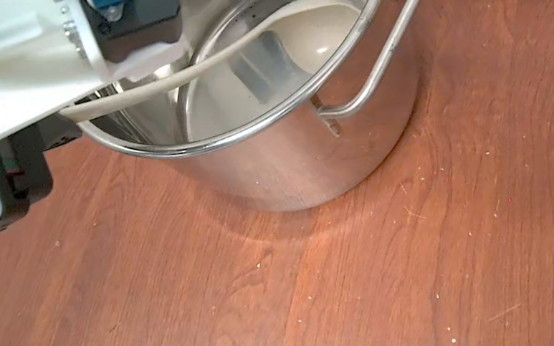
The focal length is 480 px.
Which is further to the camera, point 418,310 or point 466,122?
point 466,122

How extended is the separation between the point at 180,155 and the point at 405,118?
0.19m

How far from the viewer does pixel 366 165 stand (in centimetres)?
38.2

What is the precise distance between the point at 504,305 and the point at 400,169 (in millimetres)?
125

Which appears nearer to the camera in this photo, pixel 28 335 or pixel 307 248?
pixel 307 248

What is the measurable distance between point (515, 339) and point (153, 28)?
305 millimetres

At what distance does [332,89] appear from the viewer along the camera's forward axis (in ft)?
0.91

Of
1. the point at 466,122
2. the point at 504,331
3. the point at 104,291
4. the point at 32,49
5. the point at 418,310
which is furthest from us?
the point at 104,291

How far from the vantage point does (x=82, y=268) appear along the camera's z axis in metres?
0.50

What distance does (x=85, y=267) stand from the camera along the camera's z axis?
0.50 m

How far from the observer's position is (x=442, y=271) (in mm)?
364

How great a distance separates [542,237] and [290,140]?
0.20 m

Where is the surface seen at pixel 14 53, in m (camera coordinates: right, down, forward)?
(-0.091, -0.040, 0.179)

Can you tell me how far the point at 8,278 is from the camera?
53.0 cm

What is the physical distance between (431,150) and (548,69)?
11.5 centimetres

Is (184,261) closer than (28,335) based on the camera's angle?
Yes

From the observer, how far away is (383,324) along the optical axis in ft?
1.22

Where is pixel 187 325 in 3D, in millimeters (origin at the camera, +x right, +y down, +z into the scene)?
(-73, 120, 437)

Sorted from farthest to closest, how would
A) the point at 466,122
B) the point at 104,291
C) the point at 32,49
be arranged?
the point at 104,291 → the point at 466,122 → the point at 32,49

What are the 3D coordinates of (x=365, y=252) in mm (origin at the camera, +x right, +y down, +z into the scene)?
(73, 59, 393)

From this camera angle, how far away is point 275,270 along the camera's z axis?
1.375ft

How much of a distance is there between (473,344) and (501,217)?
0.09 m

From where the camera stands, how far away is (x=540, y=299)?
13.09 inches
